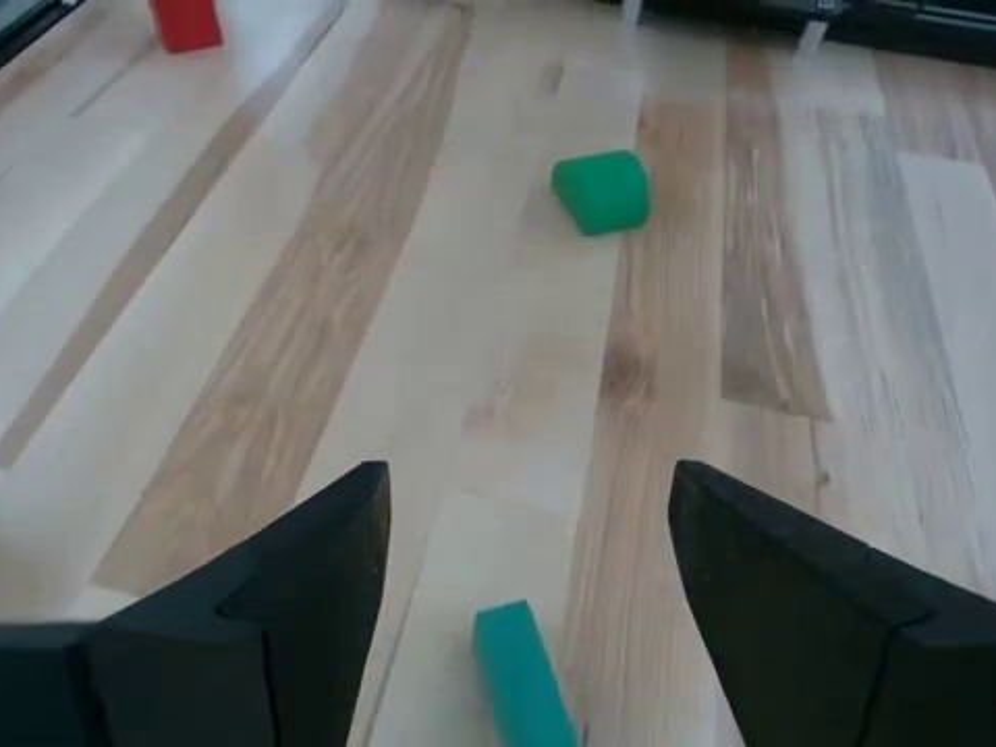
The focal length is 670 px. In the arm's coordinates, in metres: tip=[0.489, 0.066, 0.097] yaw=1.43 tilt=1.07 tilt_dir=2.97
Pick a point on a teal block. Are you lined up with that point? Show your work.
Teal block: at (519, 665)
Spot straight below the gripper: (495, 641)
Offset right in the picture ≈ 0.006 m
Offset up in the picture ≈ -0.005 m
Picture right, in the arm's axes = (cos(yaw), sin(yaw)) = (cos(1.43), sin(1.43)) = (0.140, 0.990)
Picture up, in the arm's axes = (-sin(yaw), cos(yaw)) = (-0.990, 0.140)
Move = offset right × picture right + offset up × picture up = 0.006 × (0.140, 0.990) + (-0.005) × (-0.990, 0.140) = (0.006, 0.005) m
Goal = tip + move = (0.489, 0.066) + (0.006, 0.005) = (0.495, 0.071) m
Length of the move = √(0.006² + 0.005²) = 0.008 m
Lined up (within 0.02 m)? 0.008 < 0.02, so yes
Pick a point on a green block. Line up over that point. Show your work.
Green block: at (598, 187)
Spot straight below the gripper: (495, 641)
Offset right in the picture ≈ 0.047 m
Offset up in the picture ≈ 0.188 m
Picture right, in the arm's axes = (cos(yaw), sin(yaw)) = (cos(1.43), sin(1.43)) = (0.140, 0.990)
Picture up, in the arm's axes = (-sin(yaw), cos(yaw)) = (-0.990, 0.140)
Move = offset right × picture right + offset up × picture up = 0.047 × (0.140, 0.990) + 0.188 × (-0.990, 0.140) = (-0.180, 0.073) m
Goal = tip + move = (0.489, 0.066) + (-0.180, 0.073) = (0.309, 0.139) m
Length of the move = √((-0.180)² + 0.073²) = 0.194 m
Lined up before the move (within 0.02 m)? 0.194 ≥ 0.02, so no
